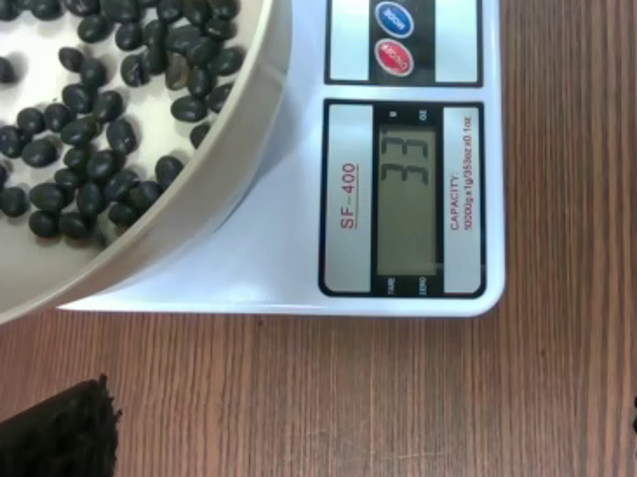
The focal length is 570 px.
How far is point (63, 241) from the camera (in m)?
0.176
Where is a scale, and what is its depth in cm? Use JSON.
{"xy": [361, 234], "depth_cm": 19.1}
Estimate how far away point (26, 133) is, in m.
0.179
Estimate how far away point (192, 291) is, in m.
0.191
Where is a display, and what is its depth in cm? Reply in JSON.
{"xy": [408, 143], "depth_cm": 19.6}
